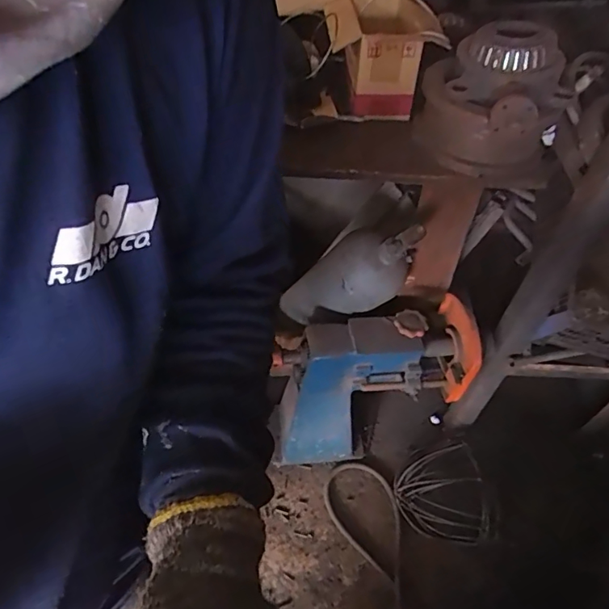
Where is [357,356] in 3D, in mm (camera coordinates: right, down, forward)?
(108, 106, 1018)

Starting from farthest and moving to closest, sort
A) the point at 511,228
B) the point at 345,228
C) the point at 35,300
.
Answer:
the point at 345,228 → the point at 511,228 → the point at 35,300

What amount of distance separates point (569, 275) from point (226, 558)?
2.604ft

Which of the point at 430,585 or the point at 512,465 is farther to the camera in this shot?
the point at 512,465

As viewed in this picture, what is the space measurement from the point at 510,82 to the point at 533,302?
38.5cm

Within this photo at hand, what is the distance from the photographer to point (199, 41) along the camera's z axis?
8.20 inches

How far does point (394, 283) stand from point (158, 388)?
2.414 feet

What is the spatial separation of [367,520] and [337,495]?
0.300 feet

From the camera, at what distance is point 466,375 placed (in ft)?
3.35

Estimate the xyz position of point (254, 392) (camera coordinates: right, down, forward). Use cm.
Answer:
(-3.2, 5.7, 32.4)

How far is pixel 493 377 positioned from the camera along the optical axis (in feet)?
3.73

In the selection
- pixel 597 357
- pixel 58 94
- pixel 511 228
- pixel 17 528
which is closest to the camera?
pixel 58 94

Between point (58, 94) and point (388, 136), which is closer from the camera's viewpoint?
point (58, 94)

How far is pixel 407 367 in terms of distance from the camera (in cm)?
103.2

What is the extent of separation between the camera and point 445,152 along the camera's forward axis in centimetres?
76.5

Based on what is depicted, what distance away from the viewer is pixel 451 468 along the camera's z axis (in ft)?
3.96

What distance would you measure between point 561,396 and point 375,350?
0.69 metres

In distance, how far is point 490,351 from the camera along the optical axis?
1.07 metres

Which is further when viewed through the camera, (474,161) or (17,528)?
(474,161)

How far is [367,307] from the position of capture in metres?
1.00

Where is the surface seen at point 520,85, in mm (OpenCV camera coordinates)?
(303, -307, 702)

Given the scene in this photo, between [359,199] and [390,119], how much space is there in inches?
14.90

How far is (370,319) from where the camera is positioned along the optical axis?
104.7cm
